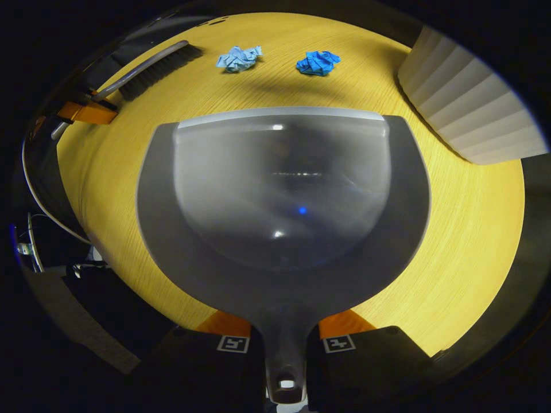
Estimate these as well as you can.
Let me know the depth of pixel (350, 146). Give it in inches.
approx. 5.4 in
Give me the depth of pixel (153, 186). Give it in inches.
approx. 4.9 in
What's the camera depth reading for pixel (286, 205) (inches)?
approx. 5.6 in
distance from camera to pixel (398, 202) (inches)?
approx. 4.8 in
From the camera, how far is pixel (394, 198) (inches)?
approx. 5.0 in
